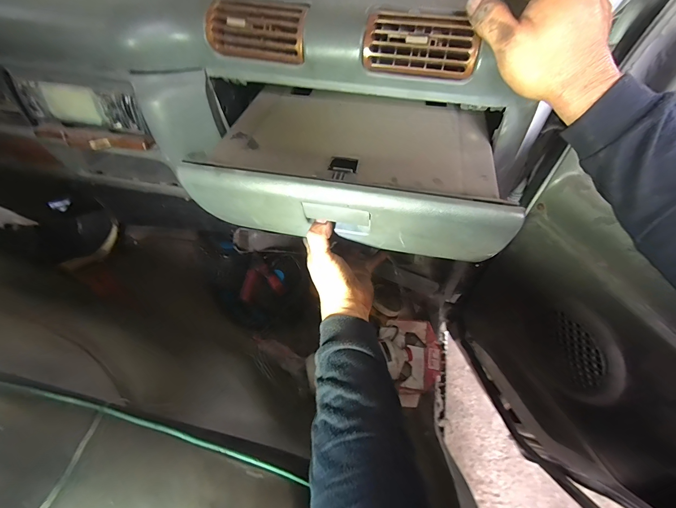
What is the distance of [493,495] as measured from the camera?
113.6 centimetres

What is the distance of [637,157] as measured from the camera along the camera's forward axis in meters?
0.25

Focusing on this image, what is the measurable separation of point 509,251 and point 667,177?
33.2 centimetres

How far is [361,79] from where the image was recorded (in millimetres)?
336

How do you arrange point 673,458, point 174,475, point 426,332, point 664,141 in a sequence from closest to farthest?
point 664,141 < point 174,475 < point 673,458 < point 426,332

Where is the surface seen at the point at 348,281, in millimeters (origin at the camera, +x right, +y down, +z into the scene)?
(13, 31, 369)

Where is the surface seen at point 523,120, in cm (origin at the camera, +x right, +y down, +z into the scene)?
(19.9, -14.3, 34.2)

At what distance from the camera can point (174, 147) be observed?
0.42m

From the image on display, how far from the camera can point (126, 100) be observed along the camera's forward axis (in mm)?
381

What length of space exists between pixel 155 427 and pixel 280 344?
42.3cm

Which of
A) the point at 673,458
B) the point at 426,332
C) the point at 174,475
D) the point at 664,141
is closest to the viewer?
the point at 664,141

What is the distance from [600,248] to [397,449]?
37.3cm

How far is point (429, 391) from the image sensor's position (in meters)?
0.69

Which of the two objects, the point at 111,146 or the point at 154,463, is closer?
the point at 154,463

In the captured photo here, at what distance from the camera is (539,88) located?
0.27 meters

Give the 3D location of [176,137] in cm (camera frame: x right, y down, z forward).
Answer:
(-20.8, -15.0, 41.0)

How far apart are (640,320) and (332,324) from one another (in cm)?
38.5

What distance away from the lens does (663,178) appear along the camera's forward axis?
24.1cm

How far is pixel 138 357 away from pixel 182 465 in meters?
0.26

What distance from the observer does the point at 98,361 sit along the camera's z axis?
446 mm

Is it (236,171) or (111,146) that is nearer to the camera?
(236,171)

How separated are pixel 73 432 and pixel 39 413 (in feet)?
0.12
